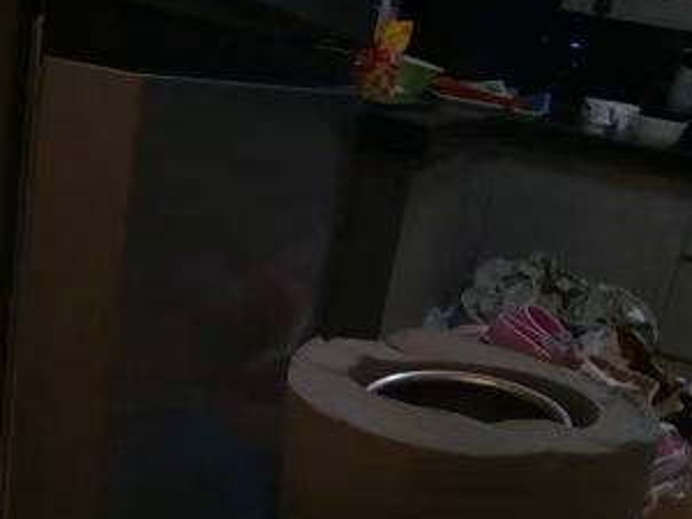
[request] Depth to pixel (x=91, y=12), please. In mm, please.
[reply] About 401 mm.
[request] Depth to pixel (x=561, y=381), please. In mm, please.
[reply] About 76 mm.
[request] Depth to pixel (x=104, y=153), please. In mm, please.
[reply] About 396 mm.
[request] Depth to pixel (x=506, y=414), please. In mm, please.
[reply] About 74 mm.
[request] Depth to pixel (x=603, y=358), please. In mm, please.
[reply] About 1620 mm.
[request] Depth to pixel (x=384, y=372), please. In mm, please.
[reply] About 75 mm.
